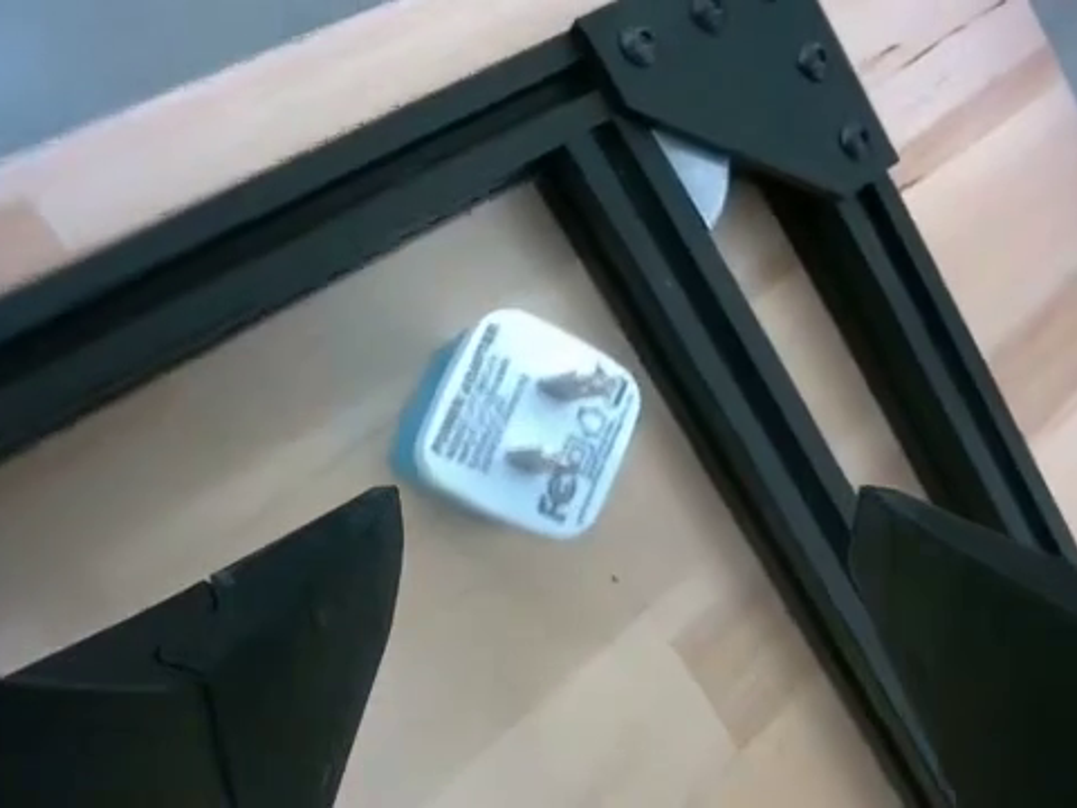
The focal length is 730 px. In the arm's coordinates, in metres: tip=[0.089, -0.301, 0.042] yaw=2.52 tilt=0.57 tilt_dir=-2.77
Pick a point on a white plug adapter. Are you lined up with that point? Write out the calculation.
White plug adapter: at (519, 423)
Where the gripper would land: (613, 519)
Gap right in the image ≈ -0.016 m
Gap up in the image ≈ 0.016 m
Image right, in the arm's axes = (cos(yaw), sin(yaw)) = (cos(2.52), sin(2.52)) = (-0.813, 0.582)
Image up, in the arm's axes = (-sin(yaw), cos(yaw)) = (-0.582, -0.813)
Move = gap right × image right + gap up × image up = -0.016 × (-0.813, 0.582) + 0.016 × (-0.582, -0.813) = (0.004, -0.022) m
New position = tip + move = (0.089, -0.301) + (0.004, -0.022) = (0.093, -0.323) m
Distance to move = √(0.004² + (-0.022)²) = 0.022 m
Lined up (within 0.02 m)? 0.022 ≥ 0.02, so no
